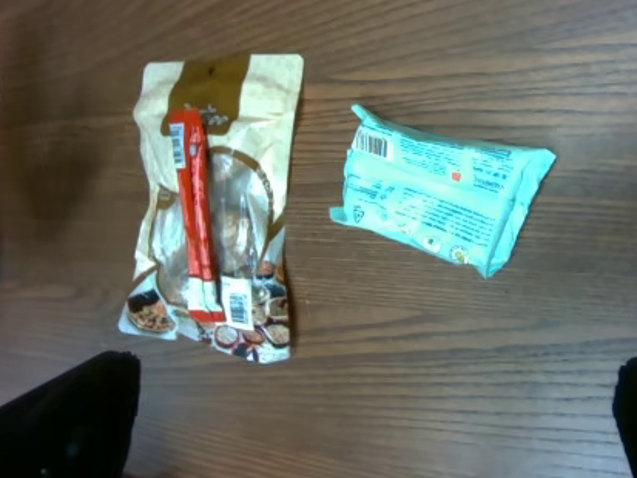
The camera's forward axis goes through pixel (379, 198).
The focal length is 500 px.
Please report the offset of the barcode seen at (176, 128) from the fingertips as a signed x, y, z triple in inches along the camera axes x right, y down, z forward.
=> (-5.8, -3.4, 10.5)
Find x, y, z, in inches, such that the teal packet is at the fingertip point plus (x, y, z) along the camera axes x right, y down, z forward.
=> (1.4, -1.5, 7.9)
